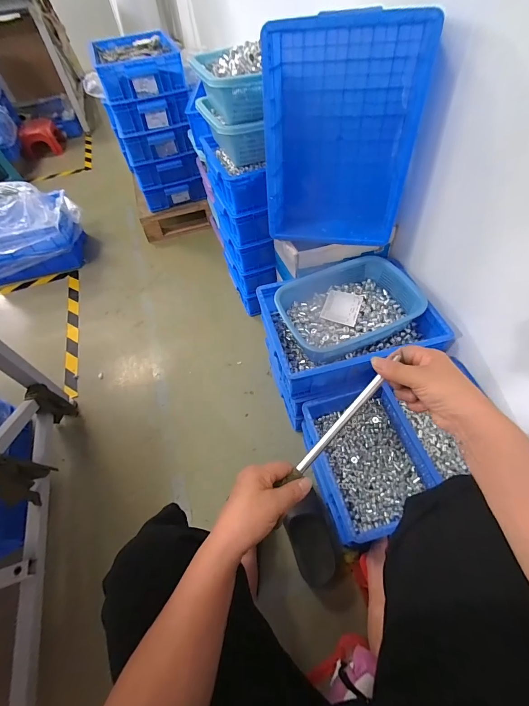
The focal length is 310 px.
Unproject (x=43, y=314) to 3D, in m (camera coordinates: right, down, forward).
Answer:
(-0.981, -0.172, 1.395)

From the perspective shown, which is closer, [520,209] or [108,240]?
[520,209]

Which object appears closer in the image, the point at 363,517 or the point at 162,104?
the point at 363,517

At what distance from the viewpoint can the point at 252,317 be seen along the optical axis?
120.3 cm

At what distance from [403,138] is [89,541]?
4.048 feet

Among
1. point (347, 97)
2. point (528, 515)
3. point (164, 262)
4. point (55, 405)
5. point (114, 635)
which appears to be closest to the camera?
point (528, 515)

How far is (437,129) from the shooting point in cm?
65.3

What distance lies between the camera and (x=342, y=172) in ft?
2.646

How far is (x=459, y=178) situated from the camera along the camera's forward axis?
26.12 inches

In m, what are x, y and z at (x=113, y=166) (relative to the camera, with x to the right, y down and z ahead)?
(-1.006, -1.241, 2.090)

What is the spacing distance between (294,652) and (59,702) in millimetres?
451

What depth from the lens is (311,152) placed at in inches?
31.36

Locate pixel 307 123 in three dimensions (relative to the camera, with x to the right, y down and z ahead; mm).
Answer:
(103, -552, 757)

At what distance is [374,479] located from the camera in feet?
2.384

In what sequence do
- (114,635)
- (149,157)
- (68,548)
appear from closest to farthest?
(114,635), (68,548), (149,157)

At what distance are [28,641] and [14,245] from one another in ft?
4.232

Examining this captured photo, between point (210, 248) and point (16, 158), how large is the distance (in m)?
1.518

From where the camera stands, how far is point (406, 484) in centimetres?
70.2

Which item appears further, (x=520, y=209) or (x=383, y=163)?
(x=383, y=163)

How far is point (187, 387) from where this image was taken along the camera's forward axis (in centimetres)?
106.1

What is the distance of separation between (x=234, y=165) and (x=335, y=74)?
317 mm

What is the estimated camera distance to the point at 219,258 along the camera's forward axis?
1483 mm

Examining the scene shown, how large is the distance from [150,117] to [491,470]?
5.027 ft
